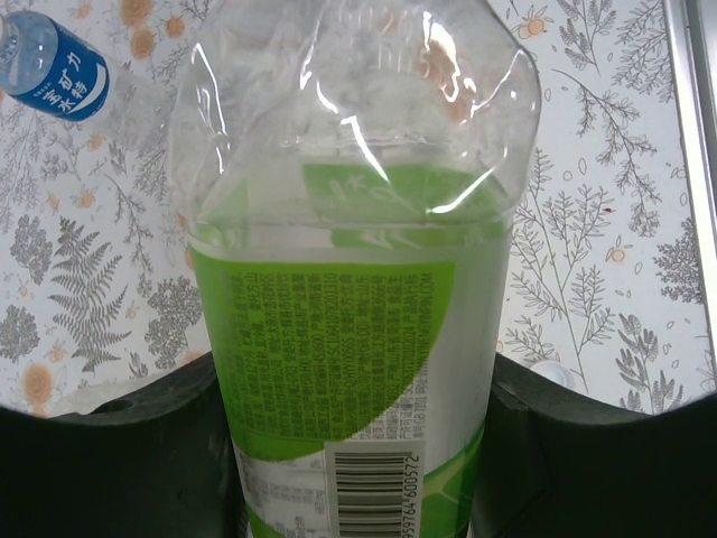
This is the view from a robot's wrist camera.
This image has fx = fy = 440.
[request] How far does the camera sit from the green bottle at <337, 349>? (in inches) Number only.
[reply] 2.6
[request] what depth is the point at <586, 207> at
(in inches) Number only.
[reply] 11.6
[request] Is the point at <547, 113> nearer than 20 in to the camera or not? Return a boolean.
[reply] True
